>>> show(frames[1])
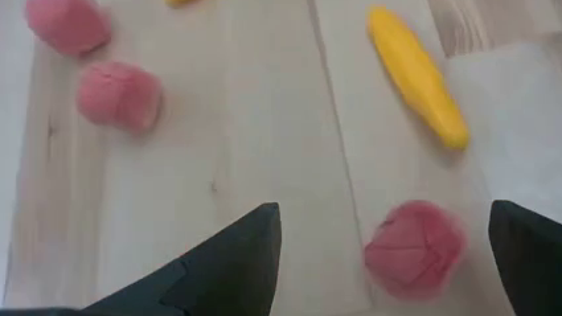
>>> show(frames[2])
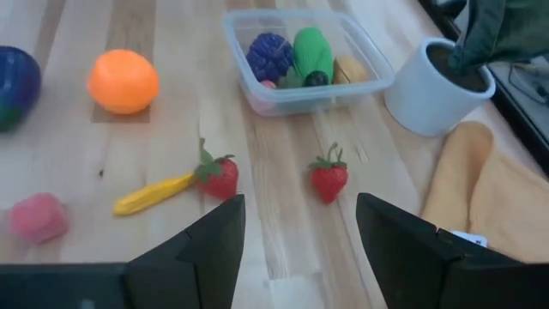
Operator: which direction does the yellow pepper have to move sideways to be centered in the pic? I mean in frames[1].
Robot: Left
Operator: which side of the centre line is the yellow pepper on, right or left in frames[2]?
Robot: Left
